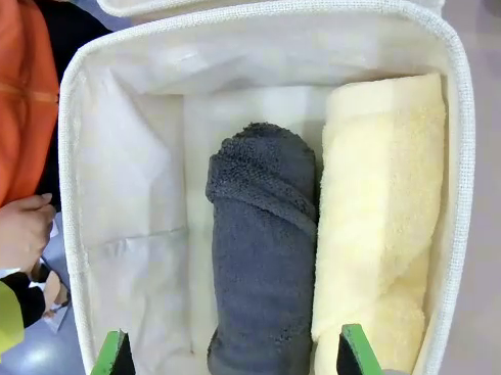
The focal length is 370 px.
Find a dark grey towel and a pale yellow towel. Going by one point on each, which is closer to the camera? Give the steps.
Dark grey towel: at (260, 260), depth ≈ 24.4 cm
Pale yellow towel: at (377, 238), depth ≈ 20.3 cm
Comparison: 20.3 < 24.4
Closer: pale yellow towel
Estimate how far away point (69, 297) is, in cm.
177.9
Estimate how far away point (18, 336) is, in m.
1.43
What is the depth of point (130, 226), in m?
0.27
